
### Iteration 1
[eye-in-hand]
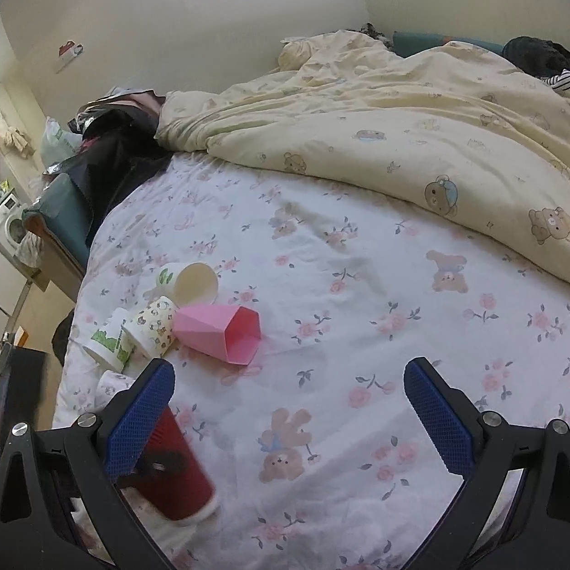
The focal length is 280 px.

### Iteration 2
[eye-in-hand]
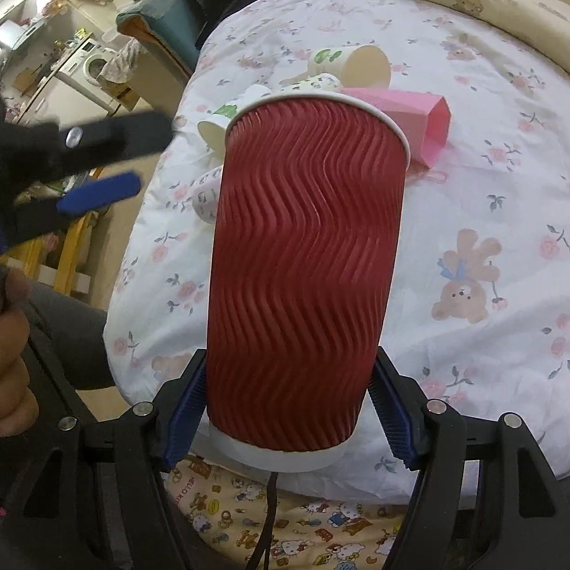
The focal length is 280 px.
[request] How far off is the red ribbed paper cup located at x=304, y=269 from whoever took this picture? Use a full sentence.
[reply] From where the picture was taken, the red ribbed paper cup located at x=304, y=269 is about 8.0 cm away.
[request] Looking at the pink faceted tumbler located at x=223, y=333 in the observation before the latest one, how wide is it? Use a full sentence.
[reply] From the image, the width of the pink faceted tumbler located at x=223, y=333 in the observation before the latest one is estimated at 5.8 cm.
